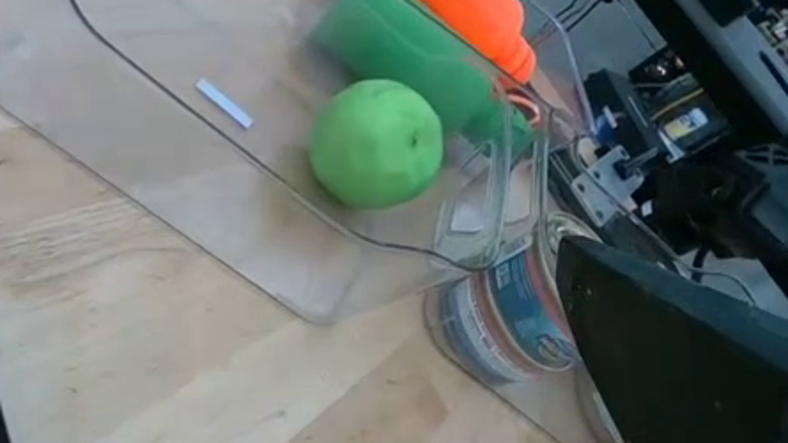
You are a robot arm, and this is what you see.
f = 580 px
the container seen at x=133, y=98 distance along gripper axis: 154 millimetres
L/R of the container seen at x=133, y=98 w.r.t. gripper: left
